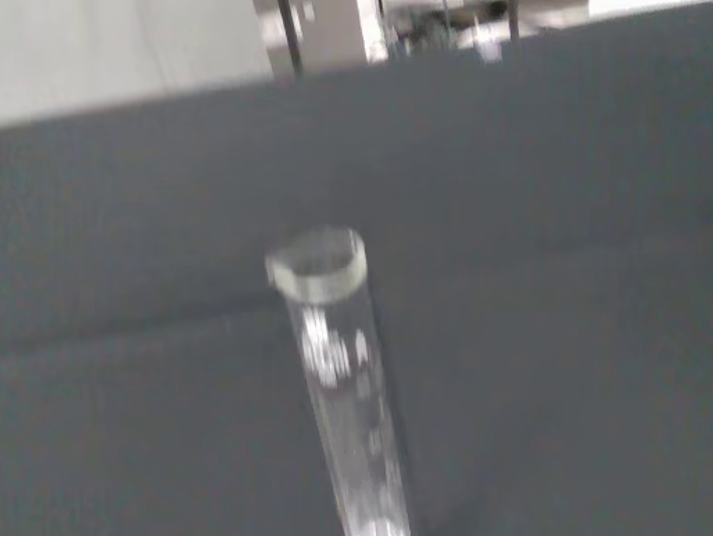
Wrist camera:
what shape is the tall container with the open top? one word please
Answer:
cylindrical
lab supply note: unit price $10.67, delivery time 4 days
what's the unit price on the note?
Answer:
the unit price is $10.67.
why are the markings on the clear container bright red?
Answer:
they're white, not red
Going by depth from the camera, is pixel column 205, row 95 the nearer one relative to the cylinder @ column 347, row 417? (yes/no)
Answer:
No
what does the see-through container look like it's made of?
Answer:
it looks like clear glass or plastic.
